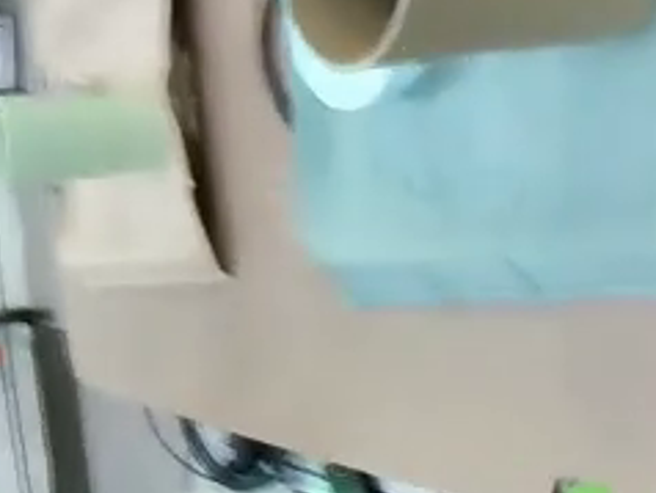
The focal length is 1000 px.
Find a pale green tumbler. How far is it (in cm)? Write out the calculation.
Location: (62, 133)
Edge pixels: (74, 92), (83, 177)
Size in pixels = √((83 - 74)² + (177 - 92)²) = 85 px
Real size ≈ 7.6 cm
Distance from the camera = focal length · real size / size in pixels = 1000 · 7.6 / 85 = 89.4 cm
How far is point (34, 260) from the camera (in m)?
4.28
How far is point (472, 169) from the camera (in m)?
0.55
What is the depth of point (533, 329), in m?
0.54
